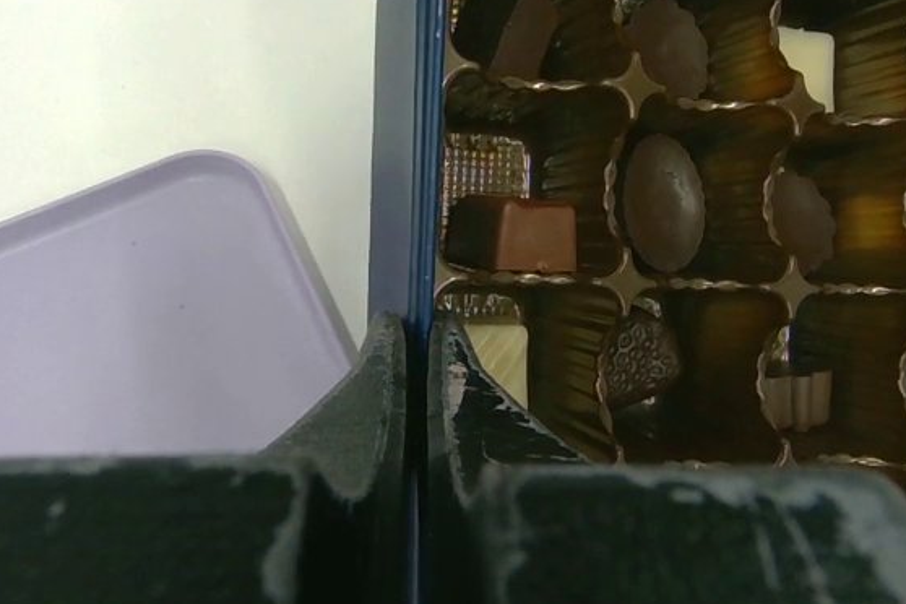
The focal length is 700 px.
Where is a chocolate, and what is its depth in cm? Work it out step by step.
Position in the image: (513, 236)
Opposite edges: (509, 270), (514, 198)
Apparent span = sqrt((514 - 509)^2 + (270 - 198)^2) = 72 px
Real span: about 1.6 cm
Depth = focal length * real span / apparent span = 700 * 1.6 / 72 = 15.6 cm
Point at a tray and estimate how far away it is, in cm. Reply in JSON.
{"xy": [117, 327], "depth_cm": 28.7}
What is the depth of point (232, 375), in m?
0.275
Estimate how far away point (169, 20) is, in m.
0.380
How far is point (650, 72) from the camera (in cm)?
17.7
